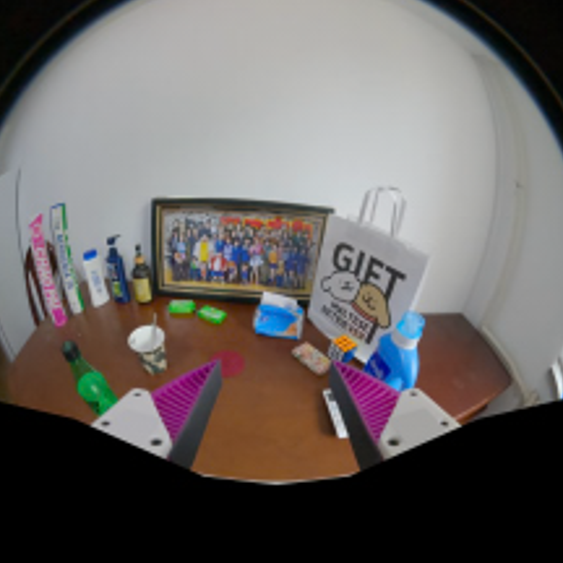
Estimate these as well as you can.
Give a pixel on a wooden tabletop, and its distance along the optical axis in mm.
(259, 418), 420 mm
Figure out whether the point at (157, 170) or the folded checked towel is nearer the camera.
No folded checked towel in view.
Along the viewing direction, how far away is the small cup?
489 mm.
